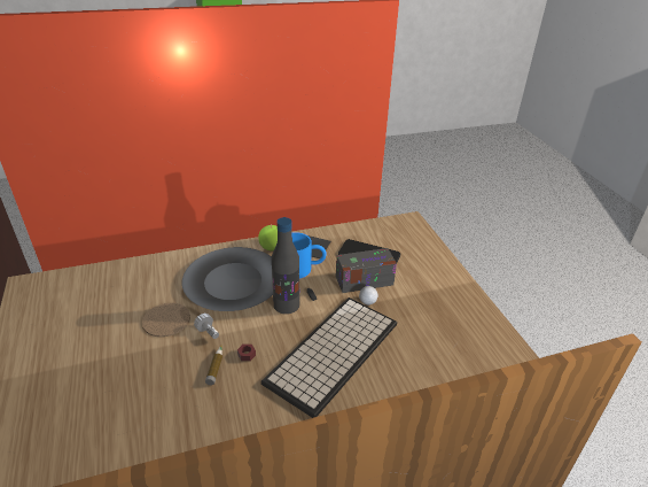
sensor-to-plate near (229, 279) distance (m)	1.261
the keyboard near (329, 356) ↔ the surface at (343, 304) distance (m)	0.158
depth of the marker near (215, 366) (m)	1.029
the bolt near (205, 325) distance to camera (m)	1.107
range the marker near (215, 366) to the plate near (229, 279) (m)	0.279
